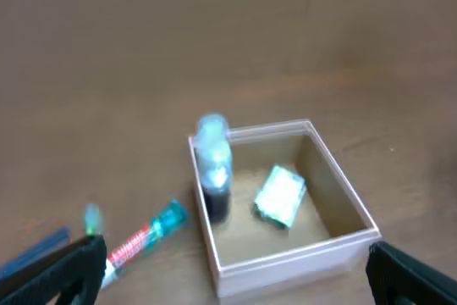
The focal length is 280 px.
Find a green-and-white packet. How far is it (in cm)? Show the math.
Pixel: (279, 195)
Opposite edges: (261, 188), (299, 207)
Size in the image = sqrt((299 - 261)^2 + (207 - 188)^2) = 42 px
Actual size: about 6.3 cm
Depth = focal length * actual size / size in the image = 280 * 6.3 / 42 = 42.0 cm
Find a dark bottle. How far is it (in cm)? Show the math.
Pixel: (212, 169)
Opposite edges: (200, 170), (231, 166)
Size in the image = sqrt((231 - 200)^2 + (170 - 166)^2) = 31 px
Actual size: about 4.0 cm
Depth = focal length * actual size / size in the image = 280 * 4.0 / 31 = 36.1 cm
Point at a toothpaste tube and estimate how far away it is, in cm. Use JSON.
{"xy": [145, 237], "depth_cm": 37.3}
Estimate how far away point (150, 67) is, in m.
0.568
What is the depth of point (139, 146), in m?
0.510
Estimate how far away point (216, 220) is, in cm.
39.9
